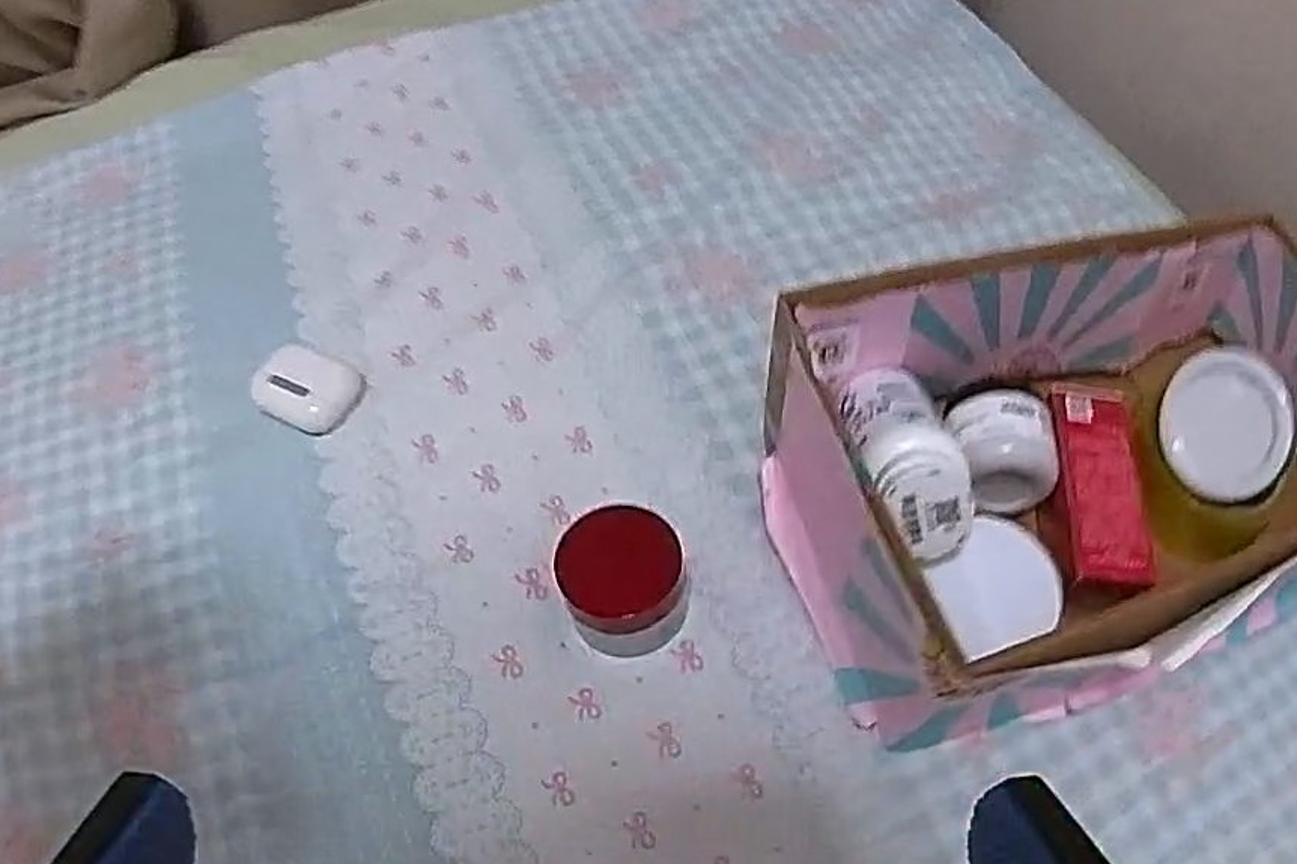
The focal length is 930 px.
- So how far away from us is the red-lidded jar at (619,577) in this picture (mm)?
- Approx. 367 millimeters.
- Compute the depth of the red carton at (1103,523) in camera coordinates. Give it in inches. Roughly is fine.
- Approx. 14 inches.
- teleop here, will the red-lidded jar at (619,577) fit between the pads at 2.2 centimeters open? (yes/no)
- No.
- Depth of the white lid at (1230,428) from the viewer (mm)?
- Approx. 341 millimeters.
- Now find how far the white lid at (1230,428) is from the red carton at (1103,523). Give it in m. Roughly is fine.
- Approx. 0.08 meters.
